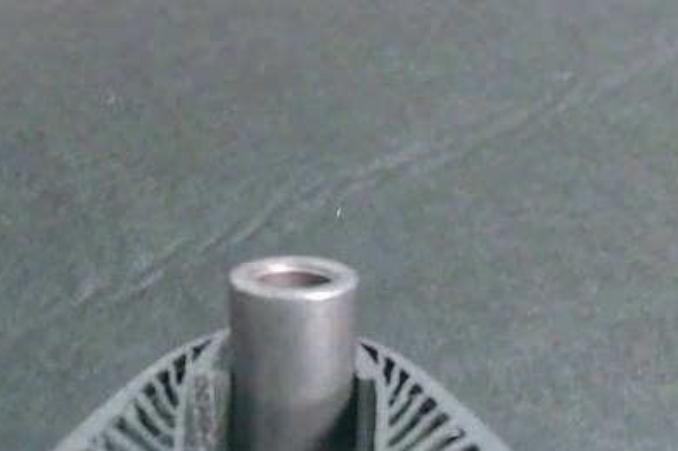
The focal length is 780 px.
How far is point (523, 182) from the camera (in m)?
0.312
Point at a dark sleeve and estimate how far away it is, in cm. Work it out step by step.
Location: (291, 339)
Edges: (231, 387), (355, 388)
Apparent size = √((355 - 231)² + (388 - 387)²) = 124 px
Real size ≈ 1.9 cm
Depth = focal length × real size / apparent size = 780 × 1.9 / 124 = 12.0 cm
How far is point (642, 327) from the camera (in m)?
0.275
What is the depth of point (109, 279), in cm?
26.9
